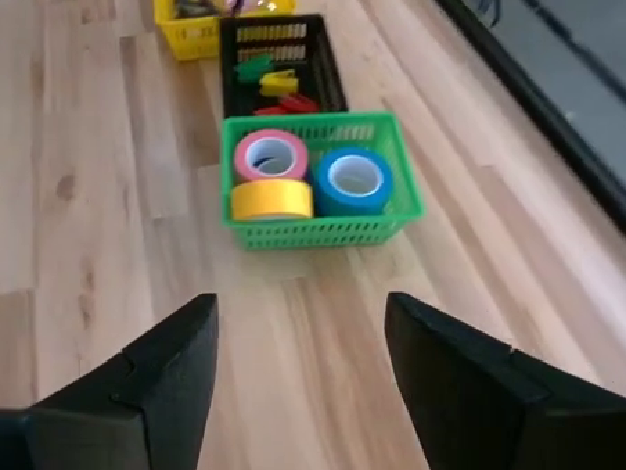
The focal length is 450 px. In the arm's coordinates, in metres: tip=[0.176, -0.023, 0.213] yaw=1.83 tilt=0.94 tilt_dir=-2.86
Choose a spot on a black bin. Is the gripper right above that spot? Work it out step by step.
Black bin: pixel (283, 67)
Spot straight below the gripper: (290, 449)
Gap right in the image ≈ 0.004 m
Gap up in the image ≈ 0.389 m
Image right, in the arm's axes = (cos(yaw), sin(yaw)) = (cos(1.83), sin(1.83)) = (-0.256, 0.967)
Image up, in the arm's axes = (-sin(yaw), cos(yaw)) = (-0.967, -0.256)
Move = gap right · image right + gap up · image up = 0.004 · (-0.256, 0.967) + 0.389 · (-0.967, -0.256) = (-0.377, -0.096) m
Target = tip + move = (0.176, -0.023) + (-0.377, -0.096) = (-0.201, -0.119) m
Length of the move = √((-0.377)² + (-0.096)²) = 0.389 m
Lined up (within 0.02 m)? 0.389 ≥ 0.02, so no
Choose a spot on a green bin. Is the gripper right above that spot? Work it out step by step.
Green bin: pixel (320, 233)
Spot straight below the gripper: (290, 449)
Gap right in the image ≈ 0.028 m
Gap up in the image ≈ 0.153 m
Image right, in the arm's axes = (cos(yaw), sin(yaw)) = (cos(1.83), sin(1.83)) = (-0.256, 0.967)
Image up, in the arm's axes = (-sin(yaw), cos(yaw)) = (-0.967, -0.256)
Move = gap right · image right + gap up · image up = 0.028 · (-0.256, 0.967) + 0.153 · (-0.967, -0.256) = (-0.155, -0.012) m
Target = tip + move = (0.176, -0.023) + (-0.155, -0.012) = (0.021, -0.035) m
Length of the move = √((-0.155)² + (-0.012)²) = 0.155 m
Lined up (within 0.02 m)? 0.155 ≥ 0.02, so no
